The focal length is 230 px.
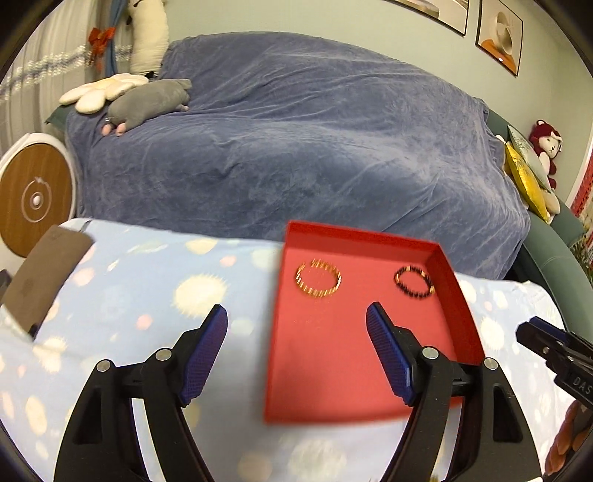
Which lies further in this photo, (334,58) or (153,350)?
(334,58)

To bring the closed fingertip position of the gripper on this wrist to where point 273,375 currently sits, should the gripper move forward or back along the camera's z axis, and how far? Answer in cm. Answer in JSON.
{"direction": "forward", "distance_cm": 7.1}

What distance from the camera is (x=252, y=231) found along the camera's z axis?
2.518 feet

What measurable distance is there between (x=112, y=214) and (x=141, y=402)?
91.4cm

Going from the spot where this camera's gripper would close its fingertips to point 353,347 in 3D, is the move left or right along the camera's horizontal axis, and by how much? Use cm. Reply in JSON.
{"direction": "right", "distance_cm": 6.2}

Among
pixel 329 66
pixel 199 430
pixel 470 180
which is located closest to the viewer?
pixel 199 430

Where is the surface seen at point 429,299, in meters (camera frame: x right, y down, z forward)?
(0.194, 0.073, 0.294)

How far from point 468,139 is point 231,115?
4.053 ft

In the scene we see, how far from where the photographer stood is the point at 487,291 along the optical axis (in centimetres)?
32.6

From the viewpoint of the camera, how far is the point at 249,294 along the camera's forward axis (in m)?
0.267

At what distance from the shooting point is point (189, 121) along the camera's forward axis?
72.8cm

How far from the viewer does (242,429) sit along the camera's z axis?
155mm

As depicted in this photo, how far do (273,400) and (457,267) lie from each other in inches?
35.49

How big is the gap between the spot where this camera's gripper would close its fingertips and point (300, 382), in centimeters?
11.8

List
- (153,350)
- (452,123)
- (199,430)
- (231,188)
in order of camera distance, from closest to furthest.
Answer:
(199,430)
(153,350)
(231,188)
(452,123)

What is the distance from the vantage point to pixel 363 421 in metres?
0.172

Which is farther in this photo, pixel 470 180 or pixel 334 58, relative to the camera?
pixel 334 58

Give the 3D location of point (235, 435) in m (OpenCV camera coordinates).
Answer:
(-0.055, 0.166, 0.149)

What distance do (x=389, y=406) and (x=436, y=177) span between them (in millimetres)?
802

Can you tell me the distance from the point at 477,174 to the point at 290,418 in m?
1.194

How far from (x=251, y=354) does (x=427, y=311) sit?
238 millimetres

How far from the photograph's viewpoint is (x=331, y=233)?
0.312m

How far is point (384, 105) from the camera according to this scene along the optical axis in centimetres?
87.1

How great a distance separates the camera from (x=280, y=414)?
0.172m

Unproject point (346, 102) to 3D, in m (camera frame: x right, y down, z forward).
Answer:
(0.218, -0.660, 0.865)

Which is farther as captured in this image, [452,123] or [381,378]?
[452,123]

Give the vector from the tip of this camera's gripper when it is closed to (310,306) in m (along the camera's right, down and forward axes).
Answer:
(0.015, 0.033, 0.137)
